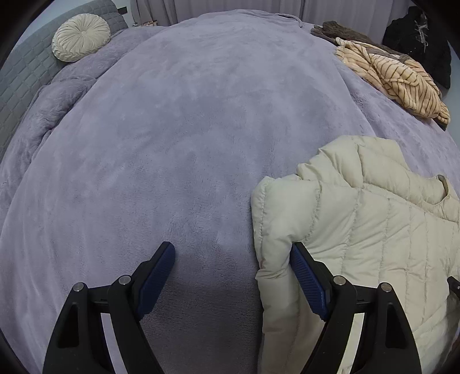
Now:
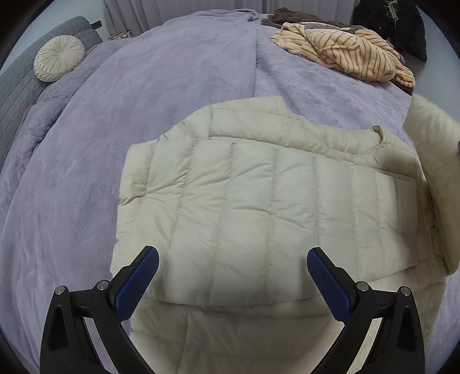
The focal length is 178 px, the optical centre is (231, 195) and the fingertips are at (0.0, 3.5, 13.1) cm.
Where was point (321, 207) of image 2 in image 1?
[428, 260]
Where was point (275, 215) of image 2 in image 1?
[408, 271]
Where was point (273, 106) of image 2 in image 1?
[397, 154]
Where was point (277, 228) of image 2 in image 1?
[409, 282]
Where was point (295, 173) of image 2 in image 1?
[419, 232]
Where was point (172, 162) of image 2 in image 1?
[339, 216]
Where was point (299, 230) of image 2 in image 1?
[420, 281]
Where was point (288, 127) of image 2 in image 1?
[409, 180]
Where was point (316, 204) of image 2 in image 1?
[426, 258]
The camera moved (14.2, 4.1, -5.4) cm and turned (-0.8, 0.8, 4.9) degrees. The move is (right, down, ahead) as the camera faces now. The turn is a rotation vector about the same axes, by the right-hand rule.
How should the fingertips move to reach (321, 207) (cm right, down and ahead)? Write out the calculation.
Same point in image 1: (428, 260)
Lens distortion: too large to triangulate
Depth ≈ 14.6 cm
Right of the camera ≈ 8.1 cm
Down from the camera ≈ 1.0 cm
From the fingertips = (right, down, depth) − fingertips = (8.1, 1.0, 14.6) − (0.0, 3.5, 13.1) = (8.1, -2.5, 1.5) cm
Between the fingers? no
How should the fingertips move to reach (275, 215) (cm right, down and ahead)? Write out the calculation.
Same point in image 1: (408, 271)
Lens distortion: too large to triangulate
Depth ≈ 14.7 cm
Right of the camera ≈ 3.8 cm
Down from the camera ≈ 1.6 cm
From the fingertips = (right, down, depth) − fingertips = (3.8, 1.6, 14.7) − (0.0, 3.5, 13.1) = (3.8, -1.9, 1.6) cm
Between the fingers? no
